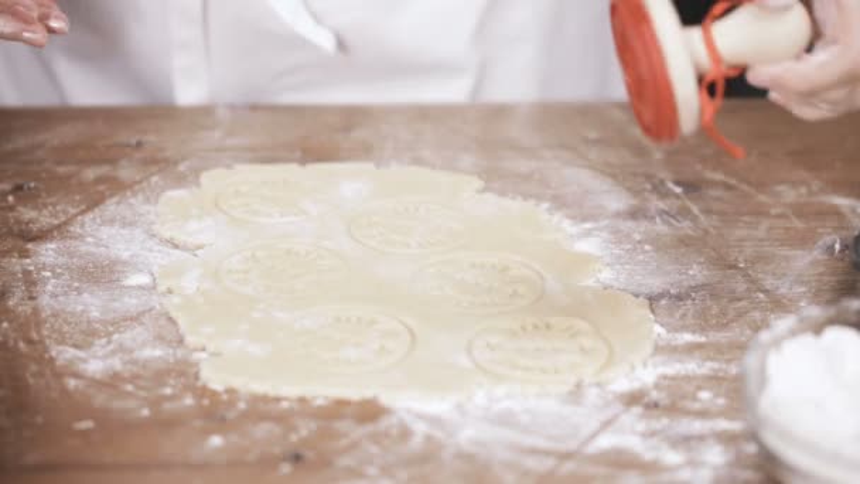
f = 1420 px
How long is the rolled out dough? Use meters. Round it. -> 0.26 meters
